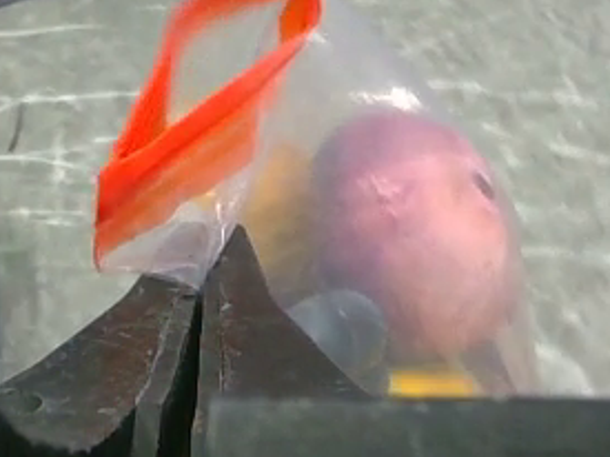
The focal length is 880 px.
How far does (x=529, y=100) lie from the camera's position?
58.9 cm

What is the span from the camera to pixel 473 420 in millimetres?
35

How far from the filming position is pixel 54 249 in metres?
0.565

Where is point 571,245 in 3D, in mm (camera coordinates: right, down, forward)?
(154, 8, 523)

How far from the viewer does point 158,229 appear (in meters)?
0.128

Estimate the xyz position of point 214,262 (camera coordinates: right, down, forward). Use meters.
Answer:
(-0.013, 0.005, 0.120)

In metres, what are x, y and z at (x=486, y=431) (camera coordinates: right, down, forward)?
(0.007, 0.008, 0.035)

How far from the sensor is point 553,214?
1.761 ft

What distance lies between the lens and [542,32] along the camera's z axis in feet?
2.046

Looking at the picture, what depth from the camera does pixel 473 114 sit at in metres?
0.588

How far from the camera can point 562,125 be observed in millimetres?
573

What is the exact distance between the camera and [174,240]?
0.126m
